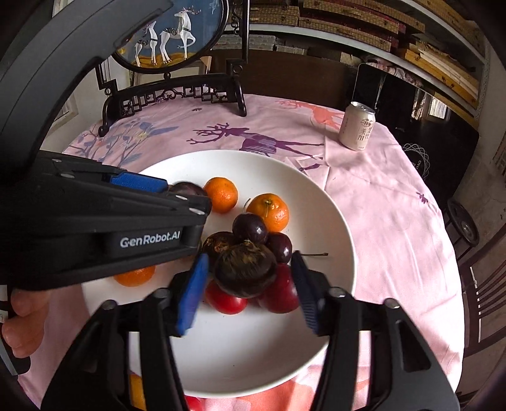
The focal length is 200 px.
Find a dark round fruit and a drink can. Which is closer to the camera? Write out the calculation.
Dark round fruit: pixel (245, 270), depth: about 10.7 cm
Drink can: pixel (359, 119), depth: about 29.4 cm
Compare the depths: 10.7 < 29.4
Answer: dark round fruit
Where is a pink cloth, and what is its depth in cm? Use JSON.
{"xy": [392, 214], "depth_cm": 22.0}
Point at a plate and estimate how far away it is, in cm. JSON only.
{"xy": [246, 353], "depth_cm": 11.4}
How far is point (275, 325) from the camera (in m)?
0.132
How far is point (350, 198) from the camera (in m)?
0.238
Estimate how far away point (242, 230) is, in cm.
14.8
